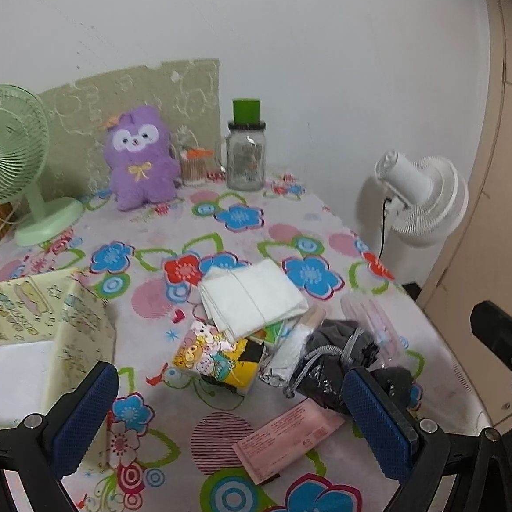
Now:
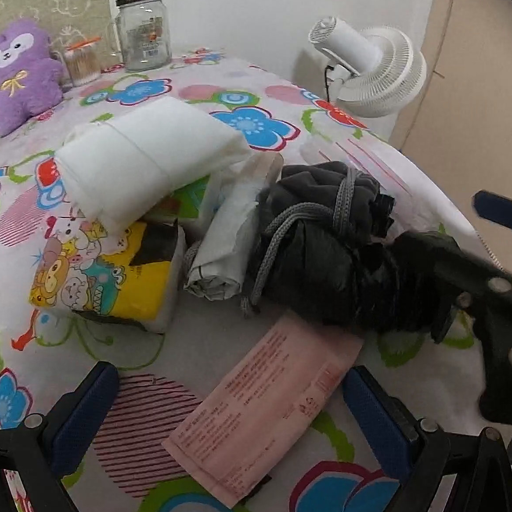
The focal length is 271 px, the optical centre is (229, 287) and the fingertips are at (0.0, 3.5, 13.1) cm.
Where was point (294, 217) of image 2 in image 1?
[321, 353]
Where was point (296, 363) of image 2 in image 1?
[306, 422]
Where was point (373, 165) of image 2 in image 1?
[378, 320]
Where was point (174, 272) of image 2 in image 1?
[257, 368]
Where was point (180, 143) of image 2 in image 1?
[274, 301]
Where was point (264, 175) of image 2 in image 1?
[312, 325]
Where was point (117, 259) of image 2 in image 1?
[230, 355]
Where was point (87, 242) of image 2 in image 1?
[212, 340]
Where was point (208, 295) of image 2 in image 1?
[271, 382]
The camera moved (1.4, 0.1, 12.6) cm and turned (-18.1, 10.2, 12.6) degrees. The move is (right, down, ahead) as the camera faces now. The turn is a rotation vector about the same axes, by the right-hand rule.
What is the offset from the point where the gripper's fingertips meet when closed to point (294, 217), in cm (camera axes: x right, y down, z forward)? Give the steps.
In image 1: (321, 353)
Lens distortion: too large to triangulate
Estimated depth ~ 11.1 cm
Right of the camera ~ 2.8 cm
Down from the camera ~ -3.0 cm
From the fingertips = (right, down, depth) - fingertips = (2.8, -3.0, 11.1) - (0.0, 3.5, 13.1) = (2.8, -6.5, -2.0) cm
Would closing now pinch that exact spot? no
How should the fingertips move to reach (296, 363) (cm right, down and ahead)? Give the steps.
In image 1: (306, 422)
Lens distortion: too large to triangulate
Estimated depth ~ 10.6 cm
Right of the camera ~ 2.8 cm
Down from the camera ~ 3.1 cm
From the fingertips = (right, down, depth) - fingertips = (2.8, 3.1, 10.6) - (0.0, 3.5, 13.1) = (2.8, -0.4, -2.5) cm
Would closing now pinch that exact spot? maybe
